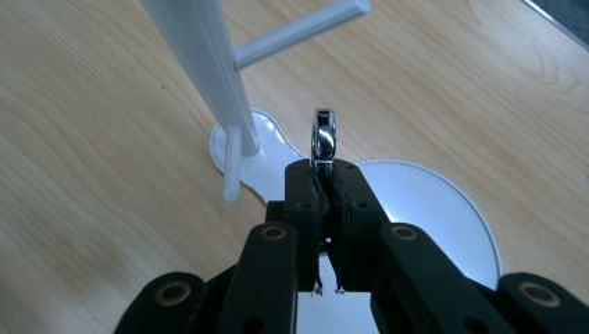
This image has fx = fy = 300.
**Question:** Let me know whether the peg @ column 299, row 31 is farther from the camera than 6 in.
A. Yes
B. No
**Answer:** B. No

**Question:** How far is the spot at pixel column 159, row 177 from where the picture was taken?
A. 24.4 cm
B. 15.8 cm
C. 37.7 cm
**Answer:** A. 24.4 cm

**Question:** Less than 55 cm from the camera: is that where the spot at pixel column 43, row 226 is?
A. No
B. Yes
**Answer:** B. Yes

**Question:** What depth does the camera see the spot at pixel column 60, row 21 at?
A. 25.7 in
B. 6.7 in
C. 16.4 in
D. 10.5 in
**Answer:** D. 10.5 in

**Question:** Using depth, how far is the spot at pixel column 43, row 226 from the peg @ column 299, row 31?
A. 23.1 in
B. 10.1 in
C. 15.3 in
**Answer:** B. 10.1 in

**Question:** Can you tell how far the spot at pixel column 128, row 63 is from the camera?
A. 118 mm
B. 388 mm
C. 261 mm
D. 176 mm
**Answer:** C. 261 mm

